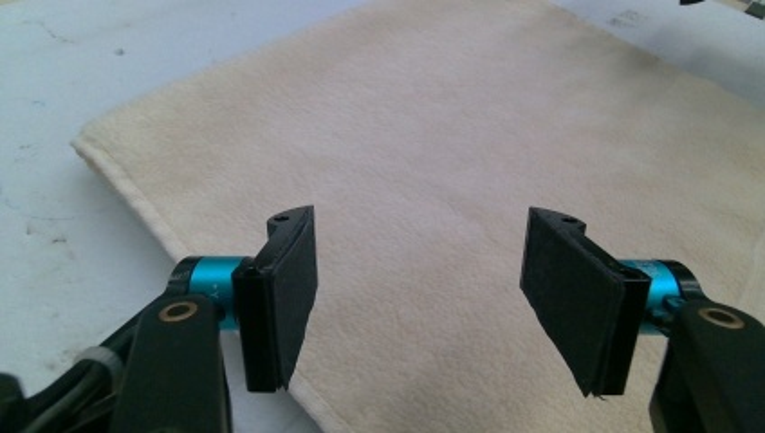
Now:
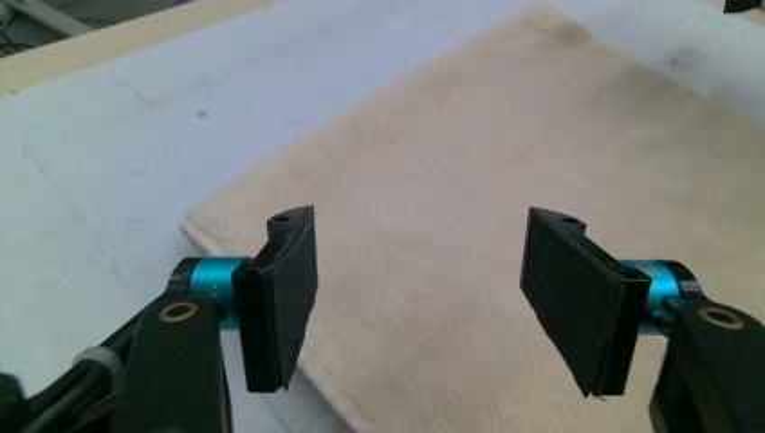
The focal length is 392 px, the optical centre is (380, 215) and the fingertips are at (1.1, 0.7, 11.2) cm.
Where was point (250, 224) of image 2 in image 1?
[148, 138]
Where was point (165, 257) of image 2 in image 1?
[59, 180]
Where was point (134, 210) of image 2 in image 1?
[31, 137]
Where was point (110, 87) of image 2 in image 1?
[21, 24]
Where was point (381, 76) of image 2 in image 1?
[311, 17]
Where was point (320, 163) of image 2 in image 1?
[233, 88]
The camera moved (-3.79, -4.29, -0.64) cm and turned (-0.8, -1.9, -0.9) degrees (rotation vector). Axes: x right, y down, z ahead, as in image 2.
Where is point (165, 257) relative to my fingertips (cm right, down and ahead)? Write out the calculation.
In image 1: (59, 180)
Lens distortion: small
Without the rotation = (59, 180) rotated by (0.8, 1.9, 0.9) degrees = (80, 171)
Parallax in y = 171 - 257 = -86 px
Pixels from centre = 171 - 215 = -44 px
Depth = (focal length · move down - pixels from centre · move ahead) / parallax = (392 · (-4.29) - (-44) · (-0.64)) / (-86) = (-1681.68 - 28.16) / (-86) = -1709.84 / (-86) = 19.9 cm
Right of the camera = (x - centre x) · depth / focal length = (165 - 380) · 19.9 / 392 = -10.9 cm
Down from the camera = (y - centre y) · depth / focal length = (257 - 215) · 19.9 / 392 = 2.1 cm
From the fingertips = (right, down, depth) - fingertips = (-10.9, 2.1, 19.9) - (1.1, 0.7, 11.2) = (-12.0, 1.4, 8.7) cm
Would closing now pinch that exact spot? no
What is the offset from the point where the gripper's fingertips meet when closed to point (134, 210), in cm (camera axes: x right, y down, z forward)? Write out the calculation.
In image 1: (31, 137)
Lens distortion: small
Without the rotation = (31, 137) rotated by (0.8, 1.9, 0.9) degrees = (54, 128)
Parallax in y = 128 - 210 = -82 px
Pixels from centre = 128 - 215 = -87 px
Depth = (focal length · move down - pixels from centre · move ahead) / parallax = (392 · (-4.29) - (-87) · (-0.64)) / (-82) = (-1681.68 - 55.68) / (-82) = -1737.36 / (-82) = 21.2 cm
Right of the camera ≈ -13.5 cm
Down from the camera ≈ -0.3 cm
From the fingertips = (right, down, depth) - fingertips = (-13.5, -0.3, 21.2) - (1.1, 0.7, 11.2) = (-14.6, -1.0, 10.0) cm
Would closing now pinch that exact spot? no
